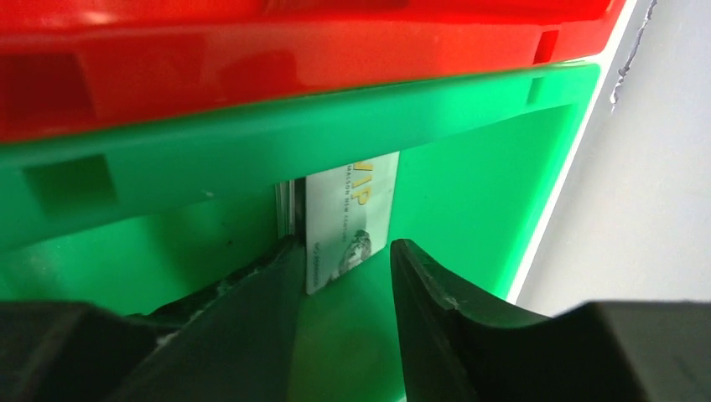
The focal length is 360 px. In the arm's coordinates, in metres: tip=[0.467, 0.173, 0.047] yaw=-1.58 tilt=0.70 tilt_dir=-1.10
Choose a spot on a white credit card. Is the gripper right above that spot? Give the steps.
White credit card: at (349, 190)
Going straight down, the gripper lands at: (341, 239)
Gap right in the image ~ 0.004 m
Gap up in the image ~ 0.022 m
Image right, in the arm's axes = (cos(yaw), sin(yaw)) = (cos(-1.58), sin(-1.58)) = (-0.009, -1.000)
Image up, in the arm's axes = (-sin(yaw), cos(yaw)) = (1.000, -0.009)
Move = gap right * image right + gap up * image up = 0.004 * (-0.009, -1.000) + 0.022 * (1.000, -0.009) = (0.022, -0.004) m
New position = tip + move = (0.467, 0.173) + (0.022, -0.004) = (0.489, 0.169) m
Distance to move = sqrt(0.022**2 + (-0.004)**2) = 0.022 m
Lined up (within 0.02 m)? 0.022 >= 0.02, so no
